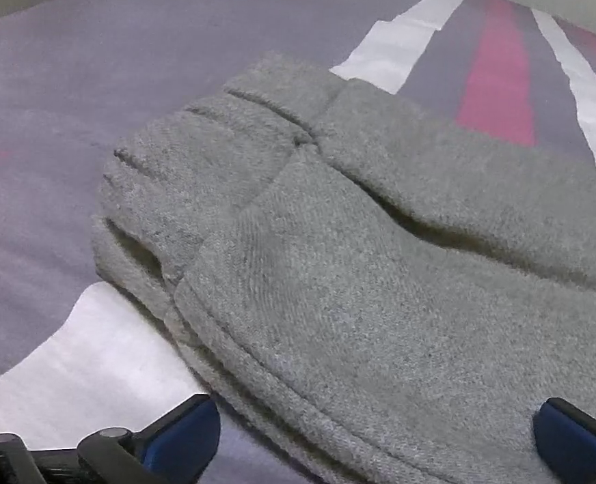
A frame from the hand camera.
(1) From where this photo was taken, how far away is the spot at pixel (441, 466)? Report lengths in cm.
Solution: 11.5
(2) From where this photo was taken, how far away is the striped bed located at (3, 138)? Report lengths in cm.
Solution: 22.3
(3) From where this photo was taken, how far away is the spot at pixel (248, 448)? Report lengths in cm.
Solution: 12.6
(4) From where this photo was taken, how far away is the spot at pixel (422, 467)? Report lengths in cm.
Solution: 11.4
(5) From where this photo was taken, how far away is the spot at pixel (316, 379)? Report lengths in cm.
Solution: 13.0
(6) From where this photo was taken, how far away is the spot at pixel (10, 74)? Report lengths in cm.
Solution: 28.8
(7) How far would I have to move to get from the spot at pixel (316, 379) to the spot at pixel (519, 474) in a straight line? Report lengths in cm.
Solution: 6.0
